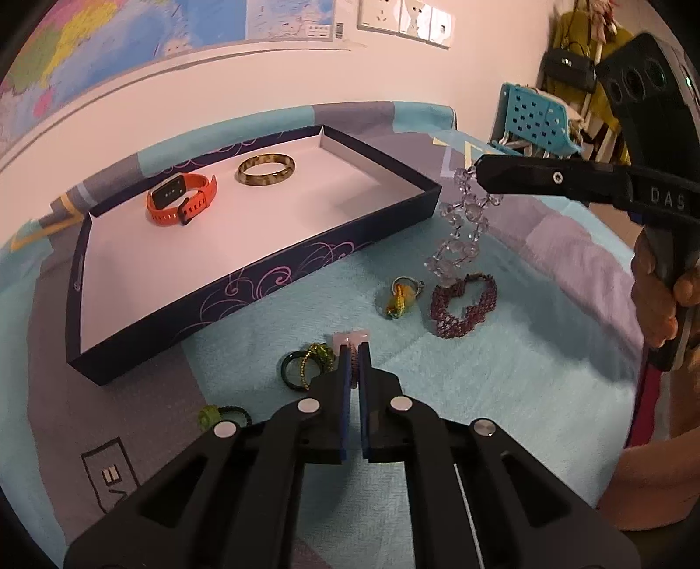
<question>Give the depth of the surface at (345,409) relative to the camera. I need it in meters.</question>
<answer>0.080 m</answer>
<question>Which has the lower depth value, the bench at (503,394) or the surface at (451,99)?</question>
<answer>the bench at (503,394)</answer>
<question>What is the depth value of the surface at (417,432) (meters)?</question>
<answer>0.065 m</answer>
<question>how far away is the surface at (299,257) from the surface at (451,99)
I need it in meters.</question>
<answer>0.614 m</answer>
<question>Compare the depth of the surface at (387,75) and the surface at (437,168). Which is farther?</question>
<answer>the surface at (387,75)</answer>
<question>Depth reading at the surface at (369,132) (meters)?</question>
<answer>0.417 m</answer>
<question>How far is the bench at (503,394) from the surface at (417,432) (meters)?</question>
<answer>0.095 m</answer>
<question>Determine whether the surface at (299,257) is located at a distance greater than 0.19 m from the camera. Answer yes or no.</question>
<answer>no</answer>
